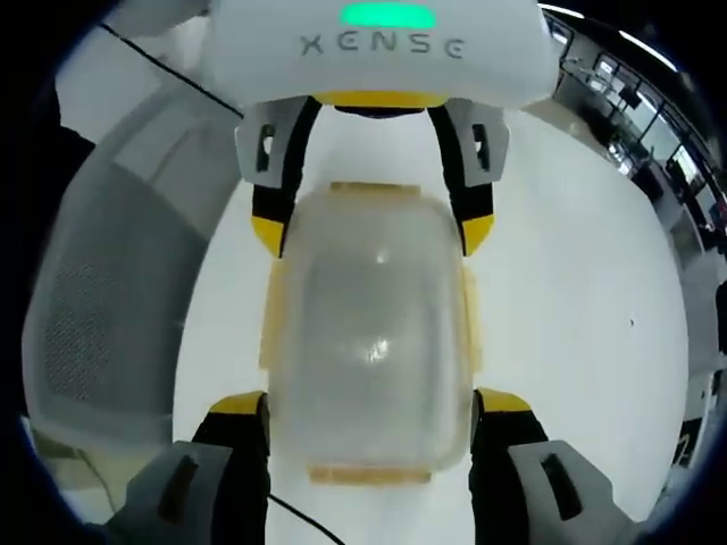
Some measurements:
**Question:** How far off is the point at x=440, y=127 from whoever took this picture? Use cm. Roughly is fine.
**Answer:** 9 cm.

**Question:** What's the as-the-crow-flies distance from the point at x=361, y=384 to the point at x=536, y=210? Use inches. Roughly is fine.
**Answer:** 12 in.

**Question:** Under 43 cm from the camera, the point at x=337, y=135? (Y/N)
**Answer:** Y.

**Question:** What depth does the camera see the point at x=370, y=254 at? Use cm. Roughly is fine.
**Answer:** 18 cm.

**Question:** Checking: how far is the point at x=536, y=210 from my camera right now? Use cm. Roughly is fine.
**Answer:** 25 cm.

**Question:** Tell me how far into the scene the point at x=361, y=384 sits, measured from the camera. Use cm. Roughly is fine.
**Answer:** 14 cm.

